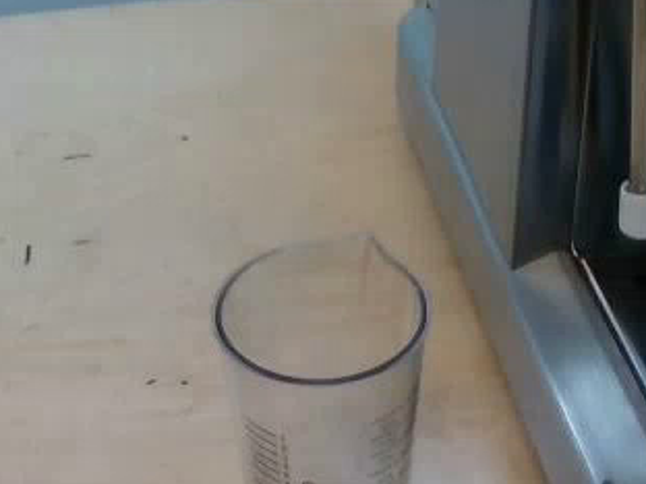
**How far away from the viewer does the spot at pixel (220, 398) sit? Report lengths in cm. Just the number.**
44.0

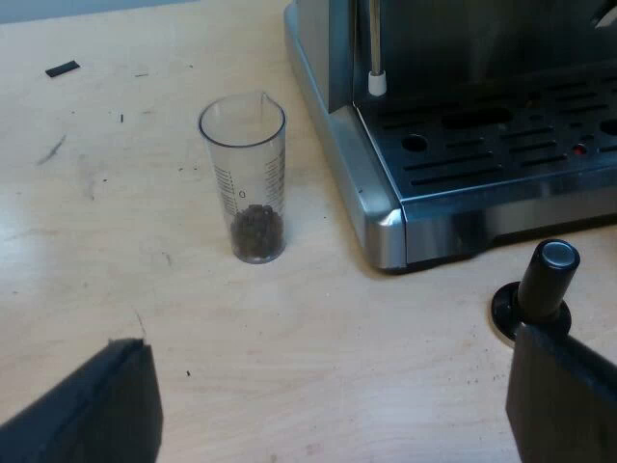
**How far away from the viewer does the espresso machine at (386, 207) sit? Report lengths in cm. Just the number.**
38.4

